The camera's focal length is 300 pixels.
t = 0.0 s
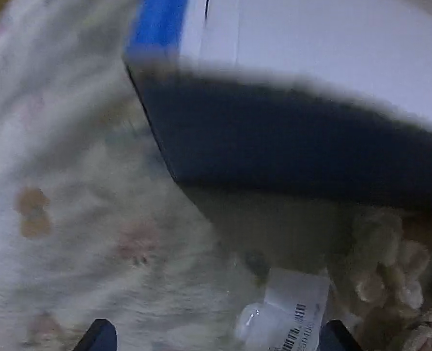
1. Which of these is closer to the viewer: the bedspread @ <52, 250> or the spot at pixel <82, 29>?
bedspread @ <52, 250>
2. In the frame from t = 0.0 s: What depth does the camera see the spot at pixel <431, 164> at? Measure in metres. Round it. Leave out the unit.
0.09
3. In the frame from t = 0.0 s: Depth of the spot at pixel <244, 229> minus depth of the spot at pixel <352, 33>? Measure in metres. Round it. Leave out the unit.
-0.04
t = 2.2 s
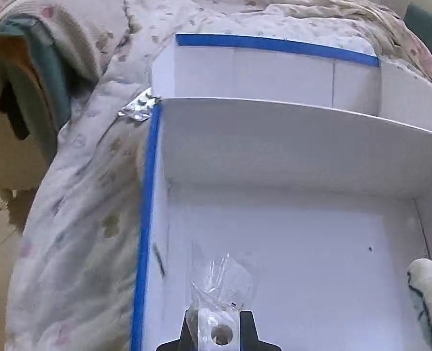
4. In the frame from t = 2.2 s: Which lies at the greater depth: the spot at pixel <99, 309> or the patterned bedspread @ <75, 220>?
patterned bedspread @ <75, 220>
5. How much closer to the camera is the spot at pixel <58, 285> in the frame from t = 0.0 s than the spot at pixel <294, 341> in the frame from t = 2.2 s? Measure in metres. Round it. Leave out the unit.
0.10
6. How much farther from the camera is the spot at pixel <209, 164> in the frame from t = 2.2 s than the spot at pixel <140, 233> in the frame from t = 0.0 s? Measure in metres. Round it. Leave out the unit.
0.15
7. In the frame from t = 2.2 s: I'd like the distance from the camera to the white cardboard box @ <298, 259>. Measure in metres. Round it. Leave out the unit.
0.29
